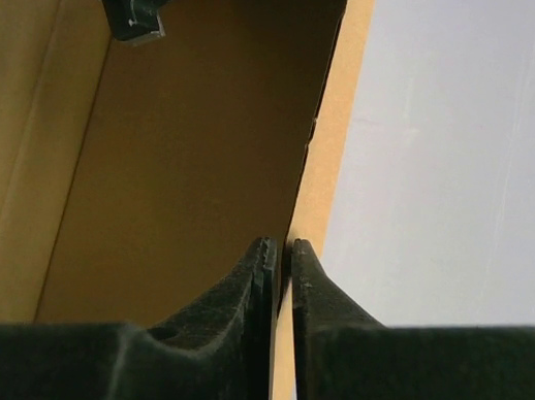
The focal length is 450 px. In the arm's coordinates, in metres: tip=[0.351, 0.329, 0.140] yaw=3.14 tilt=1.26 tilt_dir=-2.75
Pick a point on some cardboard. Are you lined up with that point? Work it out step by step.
Cardboard: pixel (85, 163)
Spot straight below the gripper: (45, 200)
Gap right in the image ≈ 0.019 m
Gap up in the image ≈ 0.009 m
Image right, in the arm's axes = (cos(yaw), sin(yaw)) = (cos(3.14), sin(3.14)) = (-1.000, 0.002)
Image up, in the arm's axes = (-sin(yaw), cos(yaw)) = (-0.002, -1.000)
Move = gap right × image right + gap up × image up = 0.019 × (-1.000, 0.002) + 0.009 × (-0.002, -1.000) = (-0.019, -0.009) m
Goal = tip + move = (0.351, 0.329) + (-0.019, -0.009) = (0.332, 0.320) m
Distance to move = √((-0.019)² + (-0.009)²) = 0.021 m
Lined up (within 0.02 m)? 0.021 ≥ 0.02, so no
